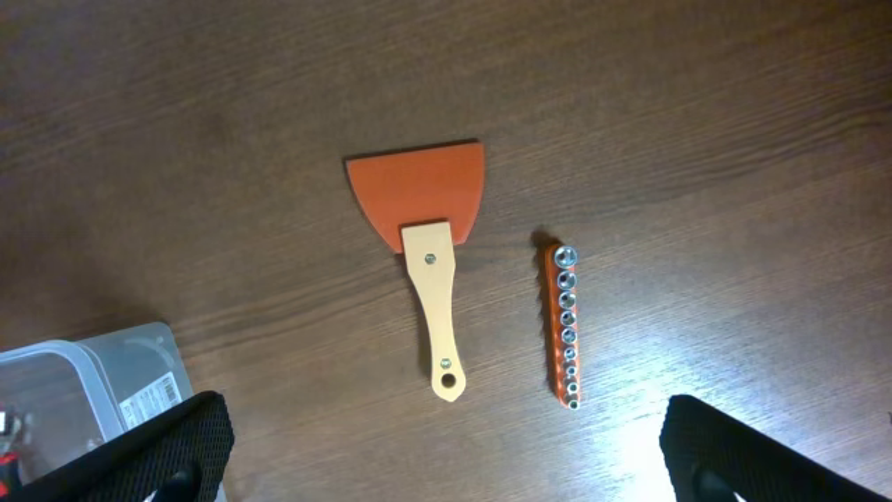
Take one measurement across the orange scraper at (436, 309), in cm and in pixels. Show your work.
True size ≈ 18.2 cm
Opposite edges: (414, 151), (450, 401)
Size in pixels = √((450 - 414)² + (401 - 151)²) = 253 px
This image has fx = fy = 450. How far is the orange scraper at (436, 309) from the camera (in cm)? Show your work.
Distance = focal length × true size / size in pixels = 450 × 18.2 / 253 = 32.4 cm
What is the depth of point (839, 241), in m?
0.34
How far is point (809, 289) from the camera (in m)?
0.34
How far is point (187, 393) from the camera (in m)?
0.33
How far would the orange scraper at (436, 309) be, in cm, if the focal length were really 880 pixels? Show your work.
Distance = focal length × true size / size in pixels = 880 × 18.2 / 253 = 63.3 cm
